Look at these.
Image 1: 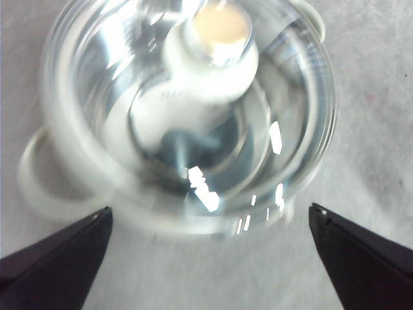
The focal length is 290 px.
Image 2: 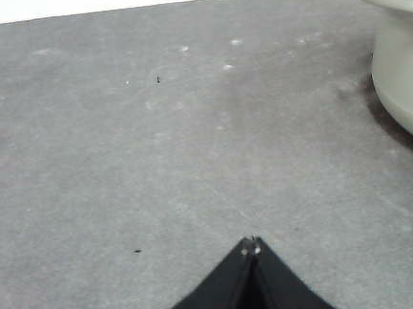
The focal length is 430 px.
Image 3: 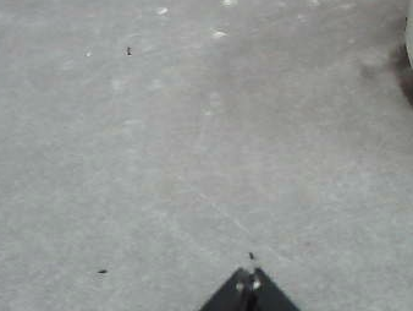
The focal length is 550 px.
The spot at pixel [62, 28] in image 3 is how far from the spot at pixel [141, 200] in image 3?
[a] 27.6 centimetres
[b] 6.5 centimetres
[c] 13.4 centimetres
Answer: [a] 27.6 centimetres
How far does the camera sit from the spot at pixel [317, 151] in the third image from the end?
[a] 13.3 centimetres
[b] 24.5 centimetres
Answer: [b] 24.5 centimetres
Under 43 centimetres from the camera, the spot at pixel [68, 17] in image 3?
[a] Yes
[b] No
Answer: [b] No
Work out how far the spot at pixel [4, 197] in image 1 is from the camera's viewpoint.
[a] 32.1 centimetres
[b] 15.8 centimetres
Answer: [a] 32.1 centimetres
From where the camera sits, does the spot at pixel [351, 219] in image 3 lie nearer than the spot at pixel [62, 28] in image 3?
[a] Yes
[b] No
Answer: [a] Yes
